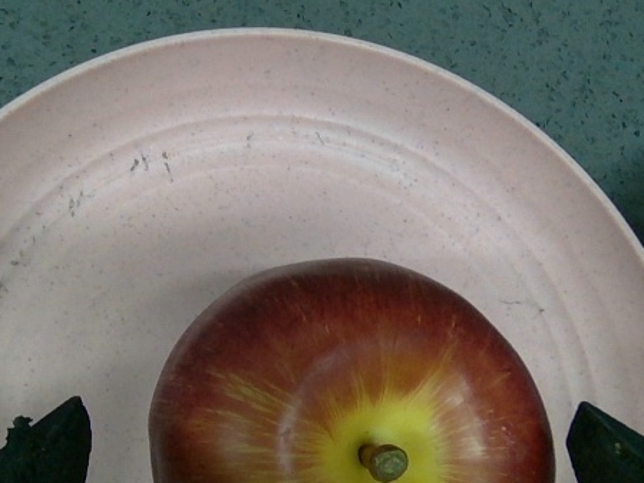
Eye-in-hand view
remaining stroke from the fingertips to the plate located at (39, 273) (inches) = 2.8
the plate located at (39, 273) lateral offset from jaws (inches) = 3.0 left
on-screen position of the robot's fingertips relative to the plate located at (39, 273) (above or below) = below
